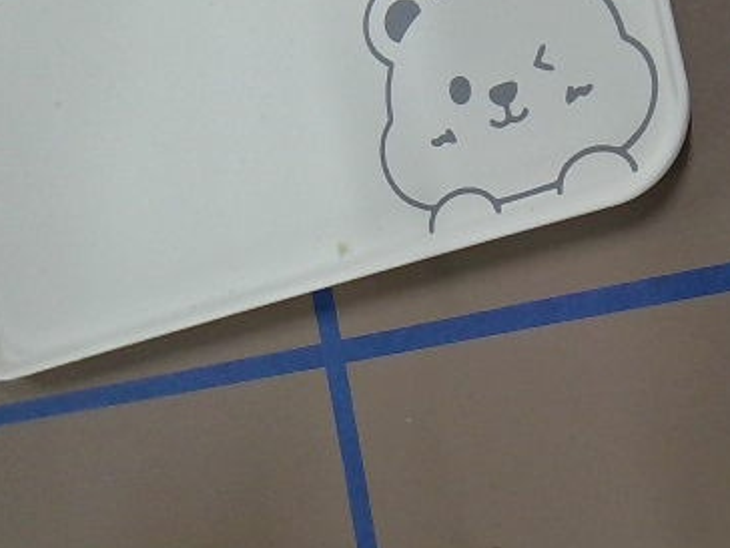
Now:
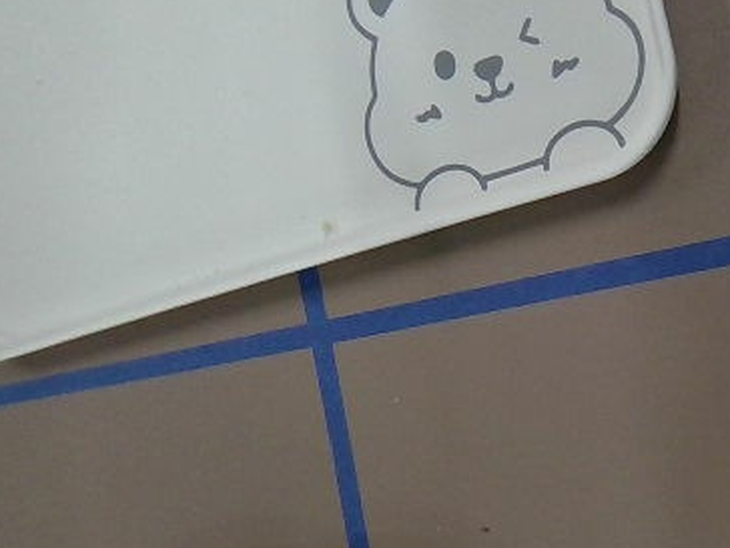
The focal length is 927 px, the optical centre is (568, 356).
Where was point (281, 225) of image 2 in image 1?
[296, 246]
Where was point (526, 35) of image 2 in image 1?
[541, 61]
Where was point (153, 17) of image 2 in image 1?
[172, 40]
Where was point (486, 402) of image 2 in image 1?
[498, 422]
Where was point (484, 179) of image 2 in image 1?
[498, 202]
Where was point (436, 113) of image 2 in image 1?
[451, 137]
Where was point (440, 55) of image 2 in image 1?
[455, 80]
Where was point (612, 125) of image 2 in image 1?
[625, 150]
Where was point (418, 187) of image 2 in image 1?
[432, 210]
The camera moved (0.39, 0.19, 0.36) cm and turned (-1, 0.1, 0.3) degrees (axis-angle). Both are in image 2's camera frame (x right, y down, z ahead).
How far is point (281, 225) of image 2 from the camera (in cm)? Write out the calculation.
In image 1: (296, 246)
Lens distortion: small
Corrected for the turn = (296, 246) rotated by (1, -0.1, -0.3) degrees = (293, 231)
Parallax in x = 293 - 281 = 12 px
Pixels from centre = 293 - 568 = -275 px
Depth = (focal length × move right - pixels from centre × move ahead) / parallax = (927 × 0.39 - (-275) × 0.36) / 12 = (361.53 - (-99)) / 12 = 460.53 / 12 = 38.4 cm
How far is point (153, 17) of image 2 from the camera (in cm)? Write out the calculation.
In image 1: (172, 40)
Lens distortion: small
Corrected for the turn = (172, 40) rotated by (1, -0.1, -0.3) degrees = (166, 24)
Parallax in x = 166 - 153 = 13 px
Pixels from centre = 166 - 568 = -402 px
Depth = (focal length × move right - pixels from centre × move ahead) / parallax = (927 × 0.39 - (-402) × 0.36) / 13 = (361.53 - (-144.72)) / 13 = 506.25 / 13 = 38.9 cm
